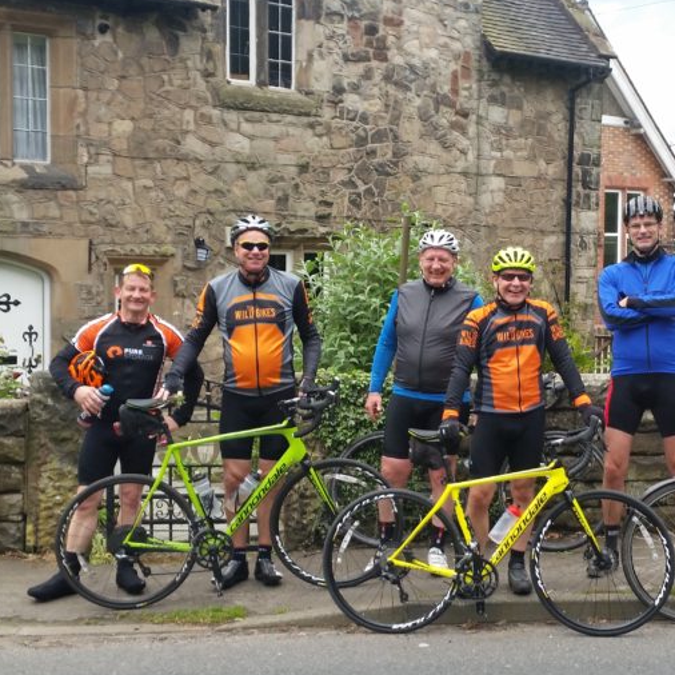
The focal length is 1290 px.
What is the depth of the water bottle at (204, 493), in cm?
716.4
